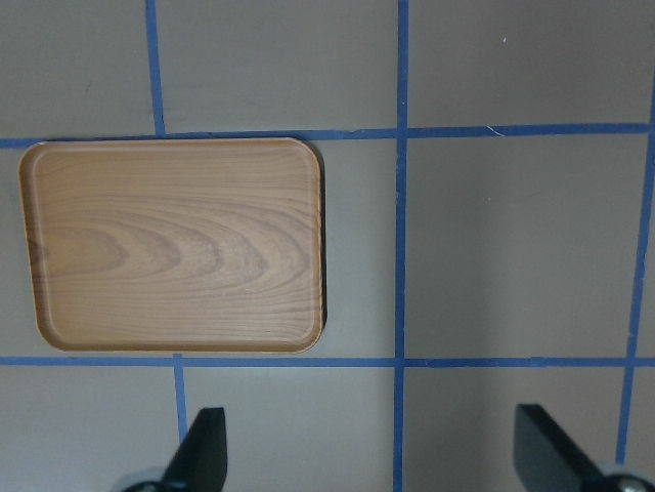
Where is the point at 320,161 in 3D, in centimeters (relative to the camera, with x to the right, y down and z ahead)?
(-1.0, -8.7, 48.0)

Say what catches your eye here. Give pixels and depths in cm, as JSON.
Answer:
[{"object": "tray", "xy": [175, 247], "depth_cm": 50.1}]

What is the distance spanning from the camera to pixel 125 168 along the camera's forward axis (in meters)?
0.489

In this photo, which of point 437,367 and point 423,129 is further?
point 437,367

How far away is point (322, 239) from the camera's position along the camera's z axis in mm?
493

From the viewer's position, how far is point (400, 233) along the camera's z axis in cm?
48.9

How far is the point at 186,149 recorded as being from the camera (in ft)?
1.586

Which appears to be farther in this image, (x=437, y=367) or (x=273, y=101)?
(x=437, y=367)

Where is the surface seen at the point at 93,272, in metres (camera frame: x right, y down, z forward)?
(-0.254, 0.026, 0.510)

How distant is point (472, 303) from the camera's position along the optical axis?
0.499 metres

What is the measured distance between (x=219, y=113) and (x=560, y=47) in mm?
336

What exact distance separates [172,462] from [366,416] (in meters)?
0.439

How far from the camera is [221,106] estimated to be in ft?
1.559

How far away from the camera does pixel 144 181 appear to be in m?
0.491

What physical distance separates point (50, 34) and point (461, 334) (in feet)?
1.700

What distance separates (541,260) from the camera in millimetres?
487

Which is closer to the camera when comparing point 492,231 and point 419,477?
point 492,231

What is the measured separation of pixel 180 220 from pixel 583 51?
0.431m
